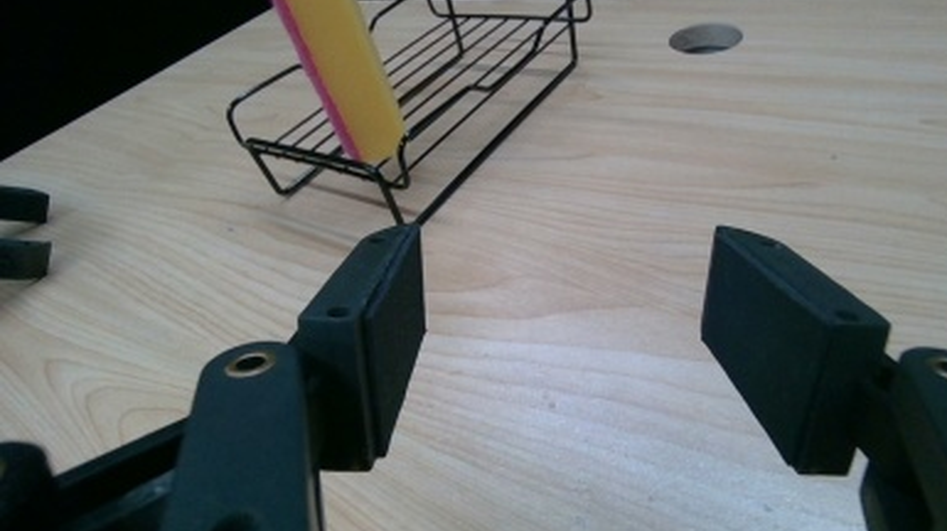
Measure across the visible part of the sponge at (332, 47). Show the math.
True span ≈ 3.3 cm
Edges: (301, 63), (367, 30)
Span in the image = √((367 - 301)² + (63 - 30)²) = 74 px
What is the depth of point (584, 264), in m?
0.243
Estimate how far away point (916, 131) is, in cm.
26.4
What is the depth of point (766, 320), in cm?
8.2
